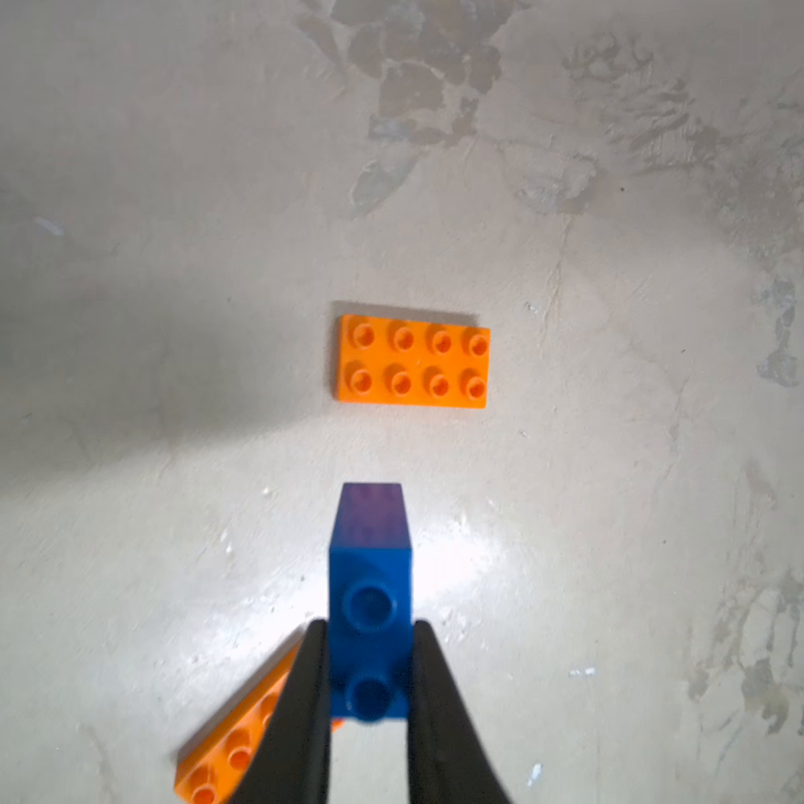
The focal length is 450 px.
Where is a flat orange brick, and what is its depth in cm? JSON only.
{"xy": [414, 362], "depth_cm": 17.7}
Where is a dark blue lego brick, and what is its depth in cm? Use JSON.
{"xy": [370, 591], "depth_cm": 8.8}
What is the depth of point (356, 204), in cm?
17.6
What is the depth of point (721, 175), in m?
0.230
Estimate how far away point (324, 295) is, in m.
0.174
